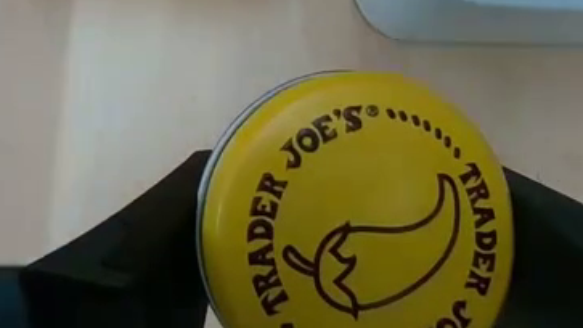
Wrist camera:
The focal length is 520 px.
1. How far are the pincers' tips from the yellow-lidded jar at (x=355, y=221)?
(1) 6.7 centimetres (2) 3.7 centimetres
(2)
